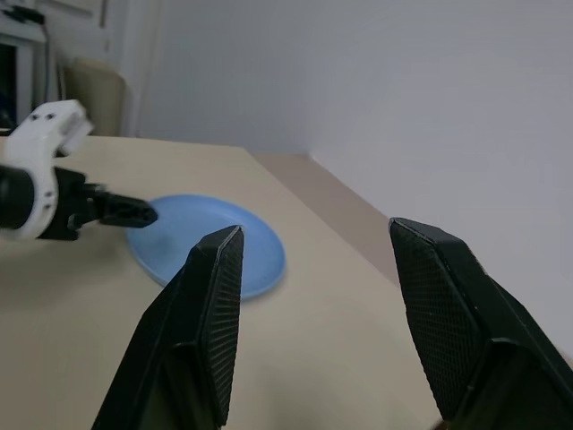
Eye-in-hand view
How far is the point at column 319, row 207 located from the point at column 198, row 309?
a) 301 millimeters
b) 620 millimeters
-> b
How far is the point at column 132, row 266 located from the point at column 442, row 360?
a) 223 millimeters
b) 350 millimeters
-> b
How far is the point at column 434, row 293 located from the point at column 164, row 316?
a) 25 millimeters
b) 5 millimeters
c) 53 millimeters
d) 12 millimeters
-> c
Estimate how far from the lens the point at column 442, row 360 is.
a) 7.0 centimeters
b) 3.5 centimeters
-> a
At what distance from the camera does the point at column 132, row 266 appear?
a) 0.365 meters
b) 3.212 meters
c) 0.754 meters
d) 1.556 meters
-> a
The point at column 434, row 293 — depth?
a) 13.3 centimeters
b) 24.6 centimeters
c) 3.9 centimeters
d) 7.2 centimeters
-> d
